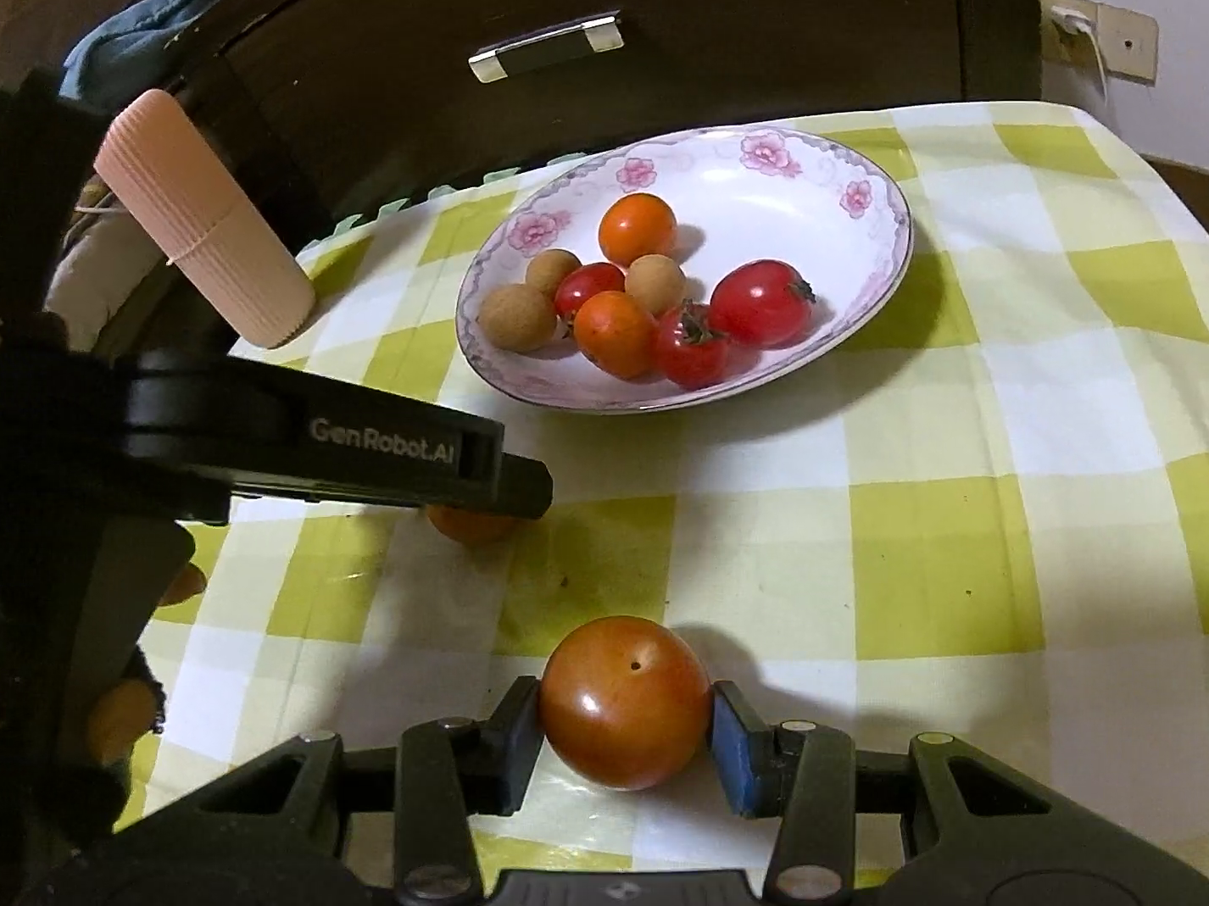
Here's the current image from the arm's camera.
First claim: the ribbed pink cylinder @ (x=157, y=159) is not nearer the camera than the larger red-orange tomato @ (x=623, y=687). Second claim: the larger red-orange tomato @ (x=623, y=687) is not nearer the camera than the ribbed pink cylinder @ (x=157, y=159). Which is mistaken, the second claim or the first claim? the second claim
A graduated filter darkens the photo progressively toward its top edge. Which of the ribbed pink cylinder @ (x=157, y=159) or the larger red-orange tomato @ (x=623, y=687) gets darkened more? the ribbed pink cylinder
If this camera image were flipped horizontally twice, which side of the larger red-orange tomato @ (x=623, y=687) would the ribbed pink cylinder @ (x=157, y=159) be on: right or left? left
